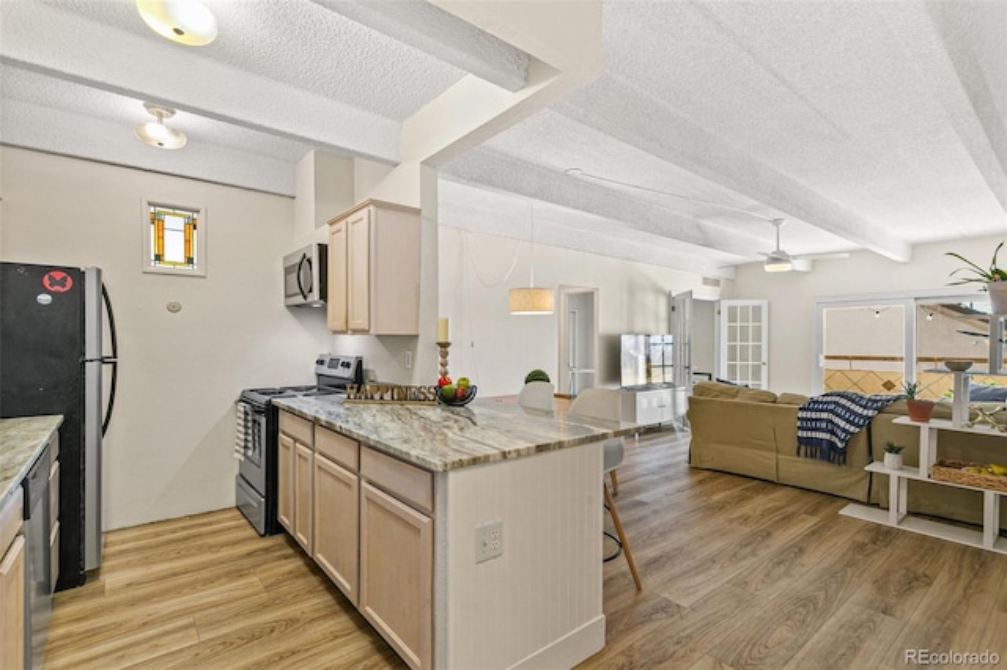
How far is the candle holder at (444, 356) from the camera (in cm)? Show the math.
Edge pixels: (443, 340), (446, 376)
True size: about 21.7 cm
Size in the image = sqrt((446 - 443)^2 + (376 - 340)^2) = 36 px
Focal length: about 490 px
Distance from the camera = focal length * true size / size in the image = 490 * 21.7 / 36 = 295.4 cm
